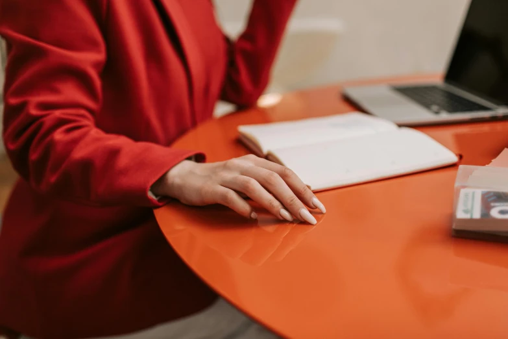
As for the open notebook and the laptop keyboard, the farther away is the laptop keyboard.
